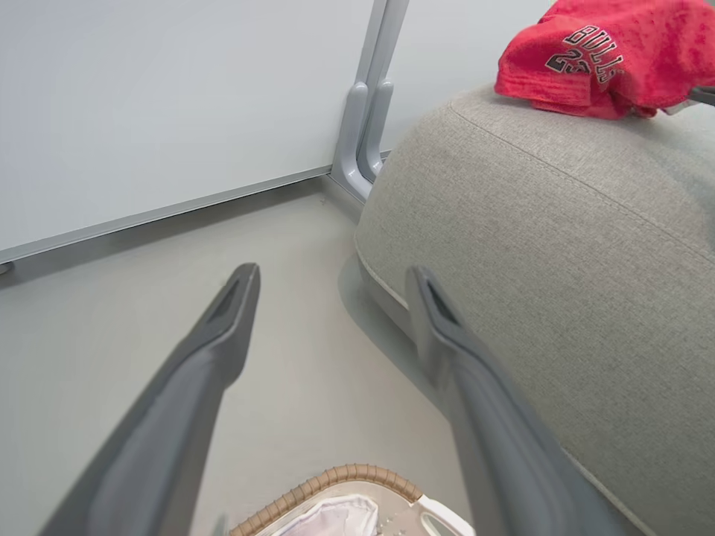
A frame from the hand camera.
Input: Estimate the distance that separates the grey post at (x=374, y=112) and the spot at pixel (x=193, y=95).
a: 0.35 m b: 0.67 m c: 0.19 m d: 0.10 m
Output: a
Input: Answer this for the image: the spot at pixel (x=362, y=159) closer to the camera than the grey seat at (x=552, y=246)?
a: Yes b: No
Output: b
Input: the depth at the grey post at (x=374, y=112)?
a: 1.78 m b: 0.68 m c: 0.42 m d: 1.10 m
Output: b
Input: Tell me which of the spot at pixel (x=193, y=95) and the spot at pixel (x=450, y=132) sits nearer to the lens.
a: the spot at pixel (x=450, y=132) b: the spot at pixel (x=193, y=95)
Output: a
Input: How far off is the spot at pixel (x=303, y=436) from whoever took this picture?
a: 0.42 m b: 0.13 m c: 0.23 m d: 0.07 m
Output: a
Input: Checking: how far is the spot at pixel (x=709, y=426) from my camera right now?
a: 0.95 m b: 0.15 m c: 0.51 m d: 0.28 m
Output: d
Input: the depth at the spot at pixel (x=656, y=105)?
a: 0.32 m b: 0.18 m
Output: a
Input: i need the depth for the spot at pixel (x=58, y=351)
a: 0.40 m b: 1.90 m c: 0.87 m
Output: a
